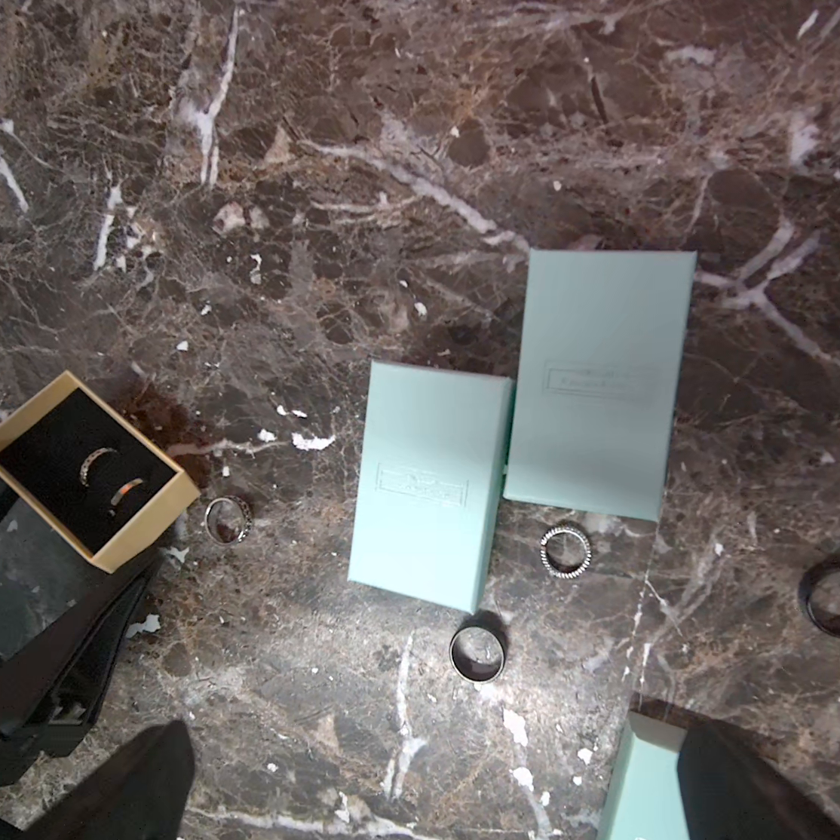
Of the two sideways gaps around the marble, is the gap to the left border the smaller one?
a) yes
b) no
a)
If something struck the mint-green box at (605, 318) on its right as seen in the photo, would the mint-green box at (605, 318) move toward the edge or the middle of the frame?
a) the edge
b) the middle
b)
Suppose a robot drags the marble a little to the left. Relative to the image, is that toward the centre or away from the centre?
a) toward the centre
b) away from the centre
b)
